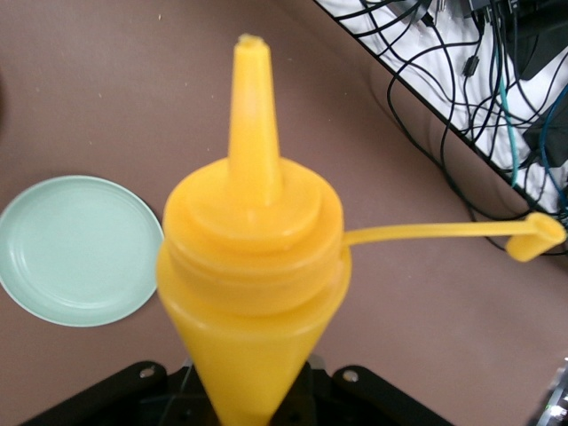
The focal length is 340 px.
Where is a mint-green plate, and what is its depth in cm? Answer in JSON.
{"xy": [82, 239], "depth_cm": 45.3}
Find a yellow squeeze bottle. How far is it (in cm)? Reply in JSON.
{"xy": [255, 256], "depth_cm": 7.8}
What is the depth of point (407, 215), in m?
0.577
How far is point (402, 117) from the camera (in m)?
0.547
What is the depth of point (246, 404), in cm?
9.4
